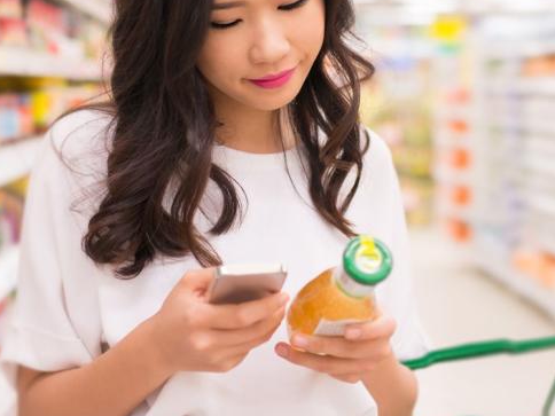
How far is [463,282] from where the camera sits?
965cm

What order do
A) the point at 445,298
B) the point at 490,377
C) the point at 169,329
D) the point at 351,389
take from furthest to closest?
1. the point at 445,298
2. the point at 490,377
3. the point at 351,389
4. the point at 169,329

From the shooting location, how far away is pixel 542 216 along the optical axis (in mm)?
8438

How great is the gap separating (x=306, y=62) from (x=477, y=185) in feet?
29.6

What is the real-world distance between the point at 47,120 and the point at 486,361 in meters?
4.10

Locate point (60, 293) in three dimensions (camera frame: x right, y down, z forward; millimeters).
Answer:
(-268, 107, 1367)

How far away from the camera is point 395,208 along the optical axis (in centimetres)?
157

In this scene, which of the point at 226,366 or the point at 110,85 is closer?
the point at 226,366

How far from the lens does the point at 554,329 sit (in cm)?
762

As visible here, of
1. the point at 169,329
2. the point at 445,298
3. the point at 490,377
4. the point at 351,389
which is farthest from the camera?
the point at 445,298

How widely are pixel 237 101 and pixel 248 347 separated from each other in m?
0.38

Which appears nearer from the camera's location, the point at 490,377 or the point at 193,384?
the point at 193,384

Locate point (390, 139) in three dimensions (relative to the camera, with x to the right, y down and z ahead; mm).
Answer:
(1618, -983, 15477)

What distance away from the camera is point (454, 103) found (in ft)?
36.4

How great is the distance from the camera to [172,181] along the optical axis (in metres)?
1.38

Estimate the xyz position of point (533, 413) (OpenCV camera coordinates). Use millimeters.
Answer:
(1306, 1046, 5454)

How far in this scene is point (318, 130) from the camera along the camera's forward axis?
60.6 inches

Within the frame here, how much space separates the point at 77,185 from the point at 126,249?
11cm

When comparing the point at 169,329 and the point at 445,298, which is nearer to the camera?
the point at 169,329

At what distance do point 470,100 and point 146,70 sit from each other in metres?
9.37

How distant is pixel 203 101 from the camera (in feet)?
4.61

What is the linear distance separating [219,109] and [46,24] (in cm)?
198

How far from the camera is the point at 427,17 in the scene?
97.4 feet
